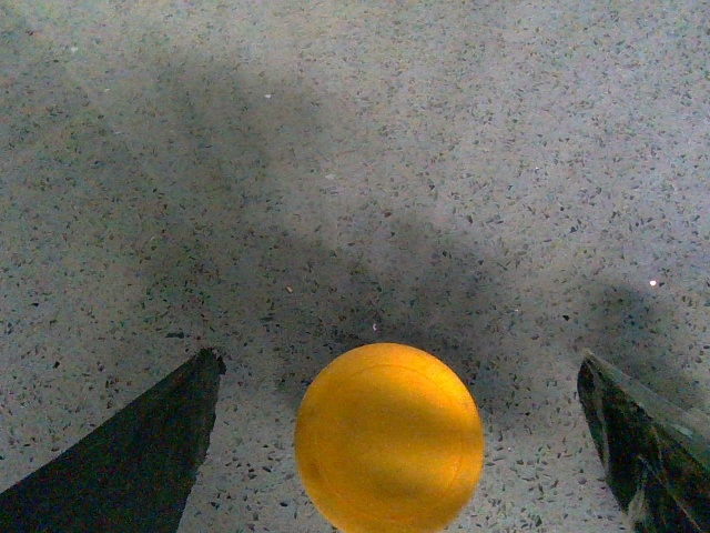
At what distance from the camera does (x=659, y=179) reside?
19.5 cm

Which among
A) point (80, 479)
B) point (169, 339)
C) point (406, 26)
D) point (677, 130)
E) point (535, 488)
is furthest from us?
point (406, 26)

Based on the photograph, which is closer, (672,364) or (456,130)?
(672,364)

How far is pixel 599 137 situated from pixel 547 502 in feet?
0.526

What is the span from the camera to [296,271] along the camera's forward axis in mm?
180

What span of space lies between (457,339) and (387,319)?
0.027 m

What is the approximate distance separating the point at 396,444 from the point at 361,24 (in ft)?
0.743

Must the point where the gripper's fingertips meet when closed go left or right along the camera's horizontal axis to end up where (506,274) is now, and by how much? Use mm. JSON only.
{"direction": "right", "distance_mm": 52}

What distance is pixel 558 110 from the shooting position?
21.2 centimetres

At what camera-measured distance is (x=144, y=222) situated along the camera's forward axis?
0.191 meters

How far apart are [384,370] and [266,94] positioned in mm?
176

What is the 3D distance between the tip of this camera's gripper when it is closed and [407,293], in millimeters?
76

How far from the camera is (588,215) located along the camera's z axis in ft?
0.619

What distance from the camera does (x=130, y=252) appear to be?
185 millimetres

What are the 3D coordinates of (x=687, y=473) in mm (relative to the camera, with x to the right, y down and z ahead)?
(53, 32, 70)

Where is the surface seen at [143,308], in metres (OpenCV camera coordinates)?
(-0.084, 0.014, 0.175)

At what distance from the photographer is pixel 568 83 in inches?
8.63

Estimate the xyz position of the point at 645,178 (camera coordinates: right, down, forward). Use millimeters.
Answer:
(130, -42, 196)

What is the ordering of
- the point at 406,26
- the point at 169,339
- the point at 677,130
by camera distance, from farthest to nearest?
the point at 406,26 > the point at 677,130 > the point at 169,339

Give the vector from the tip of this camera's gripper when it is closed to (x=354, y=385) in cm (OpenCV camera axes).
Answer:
(-0.9, 0.1, -1.2)

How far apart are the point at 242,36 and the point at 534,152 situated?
0.164m

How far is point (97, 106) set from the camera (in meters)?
0.218

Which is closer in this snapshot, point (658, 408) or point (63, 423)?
point (658, 408)

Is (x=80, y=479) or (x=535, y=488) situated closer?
(x=80, y=479)

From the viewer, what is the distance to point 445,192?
194 mm

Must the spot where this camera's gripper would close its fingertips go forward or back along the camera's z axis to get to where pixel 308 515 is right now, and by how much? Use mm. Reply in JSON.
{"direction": "forward", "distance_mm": 45}
